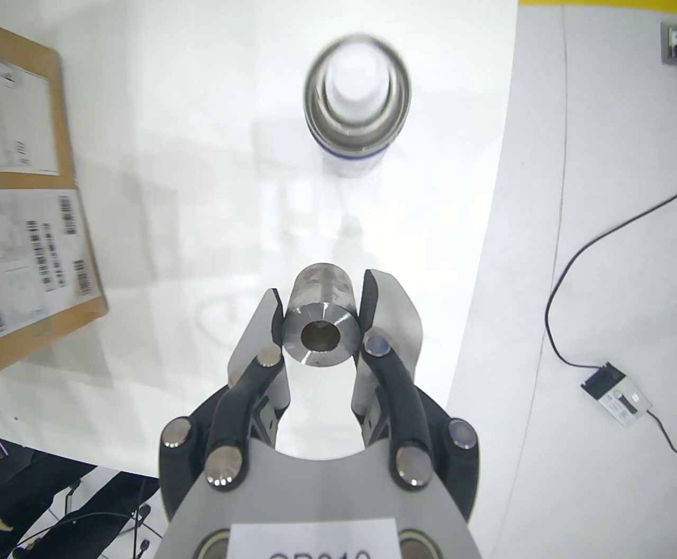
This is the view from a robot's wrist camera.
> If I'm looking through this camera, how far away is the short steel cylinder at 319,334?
Roughly 11.2 cm from the viewpoint.
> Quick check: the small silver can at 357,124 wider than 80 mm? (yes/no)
No
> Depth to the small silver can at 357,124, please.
Approximately 9.9 cm.
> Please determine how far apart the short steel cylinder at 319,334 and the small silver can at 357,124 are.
I get 8.8 cm.
